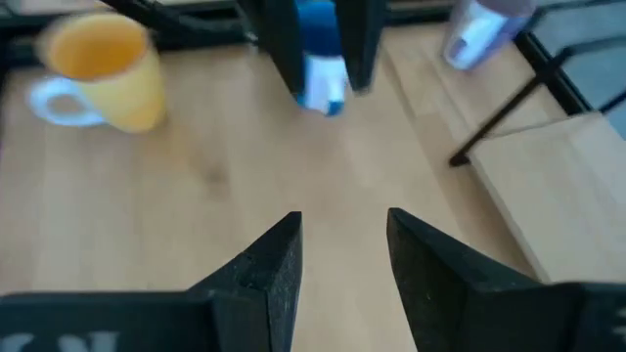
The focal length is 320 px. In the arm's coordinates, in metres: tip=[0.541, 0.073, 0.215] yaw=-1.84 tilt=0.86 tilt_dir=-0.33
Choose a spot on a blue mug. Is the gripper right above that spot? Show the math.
Blue mug: pixel (318, 54)
Going straight down, the gripper lands at: (308, 306)
Gap right in the picture ≈ 0.003 m
Gap up in the picture ≈ 0.232 m
Picture right, in the arm's axes = (cos(yaw), sin(yaw)) = (cos(-1.84), sin(-1.84)) = (-0.266, -0.964)
Picture up, in the arm's axes = (-sin(yaw), cos(yaw)) = (0.964, -0.266)
Move = gap right × picture right + gap up × picture up = 0.003 × (-0.266, -0.964) + 0.232 × (0.964, -0.266) = (0.223, -0.065) m
Target = tip + move = (0.541, 0.073) + (0.223, -0.065) = (0.764, 0.008) m
Length of the move = √(0.223² + (-0.065)²) = 0.232 m
Lined up (within 0.02 m)? 0.232 ≥ 0.02, so no
